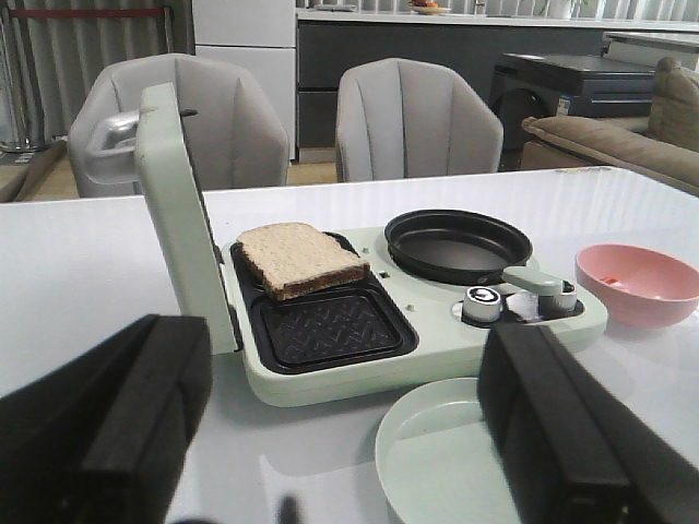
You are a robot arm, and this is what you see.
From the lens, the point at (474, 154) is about one hundred forty-six centimetres away.
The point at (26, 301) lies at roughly sixty centimetres from the camera.
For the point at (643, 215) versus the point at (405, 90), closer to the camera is the point at (643, 215).
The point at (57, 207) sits eighty-three centimetres from the camera.
